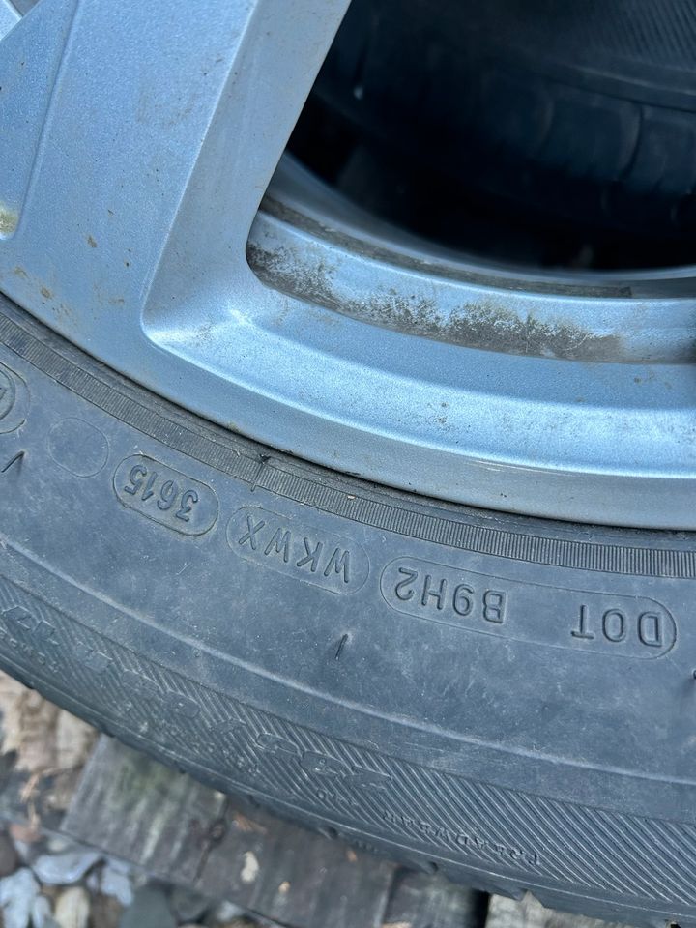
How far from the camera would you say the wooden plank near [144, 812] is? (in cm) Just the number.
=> 63.0
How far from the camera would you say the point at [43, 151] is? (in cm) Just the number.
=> 52.1
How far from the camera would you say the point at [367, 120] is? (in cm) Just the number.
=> 65.6
